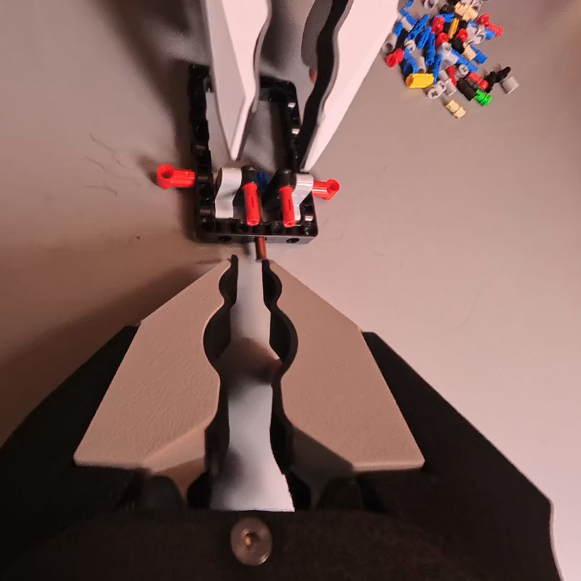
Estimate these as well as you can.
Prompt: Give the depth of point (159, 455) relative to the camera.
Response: Depth: 6.2 cm.

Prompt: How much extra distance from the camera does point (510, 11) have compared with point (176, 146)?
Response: Just about 13.9 cm.

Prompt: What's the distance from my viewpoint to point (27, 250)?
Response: 12.6 cm from the camera.

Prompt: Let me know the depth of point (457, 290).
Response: 20.9 cm.

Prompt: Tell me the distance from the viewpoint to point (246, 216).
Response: I'd estimate 15.6 cm.

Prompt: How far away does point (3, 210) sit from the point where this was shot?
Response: 12.5 cm, roughly.

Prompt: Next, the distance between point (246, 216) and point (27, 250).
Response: ~8.8 cm

